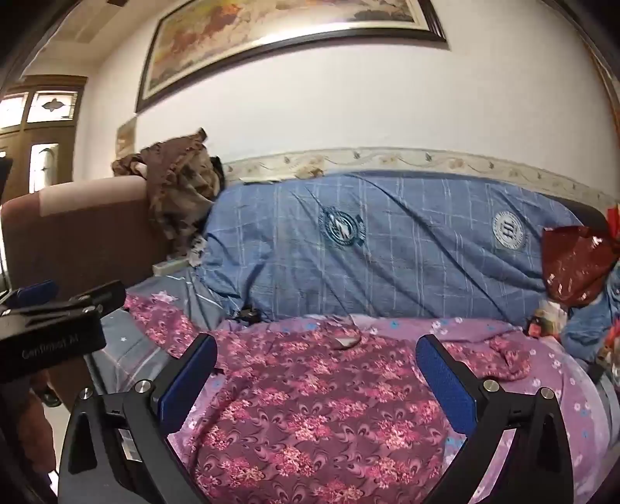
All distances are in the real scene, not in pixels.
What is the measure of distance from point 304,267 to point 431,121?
775mm

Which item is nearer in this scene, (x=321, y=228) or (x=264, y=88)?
(x=321, y=228)

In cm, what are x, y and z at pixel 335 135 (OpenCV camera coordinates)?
(8.5, -49.8, 82.2)

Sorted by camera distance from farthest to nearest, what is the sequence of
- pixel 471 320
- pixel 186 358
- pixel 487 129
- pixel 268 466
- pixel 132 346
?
1. pixel 487 129
2. pixel 471 320
3. pixel 132 346
4. pixel 268 466
5. pixel 186 358

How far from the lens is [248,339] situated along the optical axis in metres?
0.523

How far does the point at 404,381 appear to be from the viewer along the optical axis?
0.375 m

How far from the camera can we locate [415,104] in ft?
2.417

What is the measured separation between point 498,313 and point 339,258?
0.483 metres

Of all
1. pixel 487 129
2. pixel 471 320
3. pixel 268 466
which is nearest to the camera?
pixel 268 466

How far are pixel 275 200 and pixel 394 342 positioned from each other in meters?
0.516

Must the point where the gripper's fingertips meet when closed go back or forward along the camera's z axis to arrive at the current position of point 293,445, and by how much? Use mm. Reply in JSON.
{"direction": "forward", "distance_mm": 125}

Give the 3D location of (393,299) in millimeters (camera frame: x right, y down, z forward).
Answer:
(201, 88, 569)

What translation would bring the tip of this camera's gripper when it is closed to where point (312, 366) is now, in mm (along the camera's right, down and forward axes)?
(-2, 153, 285)

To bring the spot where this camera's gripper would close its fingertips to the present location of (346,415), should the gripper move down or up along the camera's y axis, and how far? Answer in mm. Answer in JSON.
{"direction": "down", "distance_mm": 182}

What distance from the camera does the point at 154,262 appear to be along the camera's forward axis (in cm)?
69.1

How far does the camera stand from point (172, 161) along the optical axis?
616 millimetres

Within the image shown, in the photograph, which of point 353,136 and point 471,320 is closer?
point 471,320

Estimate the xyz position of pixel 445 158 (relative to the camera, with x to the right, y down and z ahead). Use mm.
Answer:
(519, -415, 764)

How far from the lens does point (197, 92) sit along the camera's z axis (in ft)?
2.952

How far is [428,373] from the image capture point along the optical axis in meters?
0.095

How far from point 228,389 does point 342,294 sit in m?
0.358

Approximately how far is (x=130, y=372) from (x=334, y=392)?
0.411 metres

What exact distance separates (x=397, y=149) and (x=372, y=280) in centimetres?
54.4

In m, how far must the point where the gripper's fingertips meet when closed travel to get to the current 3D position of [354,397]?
0.274

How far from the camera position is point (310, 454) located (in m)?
0.241

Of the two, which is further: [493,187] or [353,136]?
[353,136]

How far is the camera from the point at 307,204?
2.175ft
